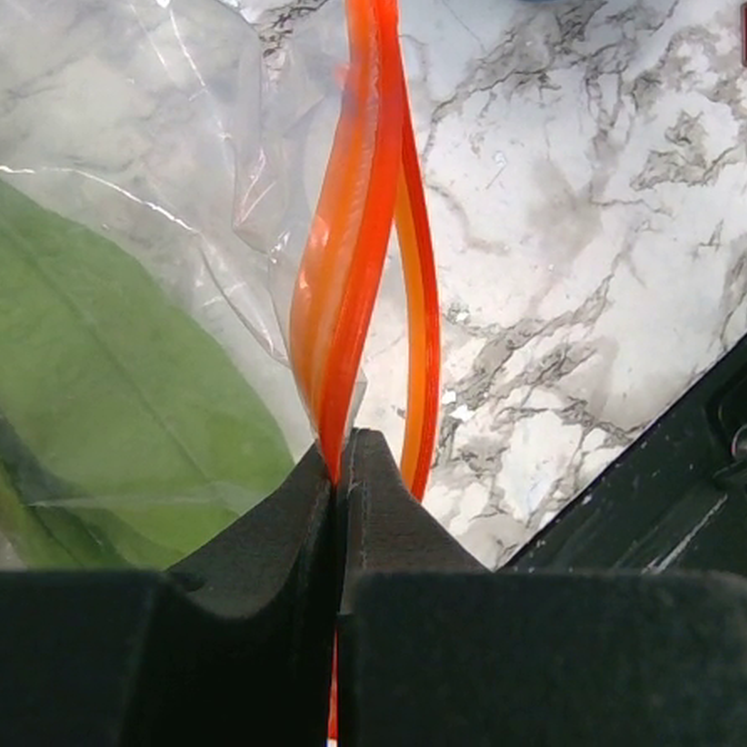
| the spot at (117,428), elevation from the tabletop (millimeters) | 57 |
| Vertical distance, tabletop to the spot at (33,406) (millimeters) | 61 |
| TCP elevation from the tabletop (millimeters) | 145 |
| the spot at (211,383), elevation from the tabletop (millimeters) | 48 |
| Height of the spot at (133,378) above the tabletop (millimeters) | 55 |
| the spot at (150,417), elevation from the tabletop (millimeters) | 55 |
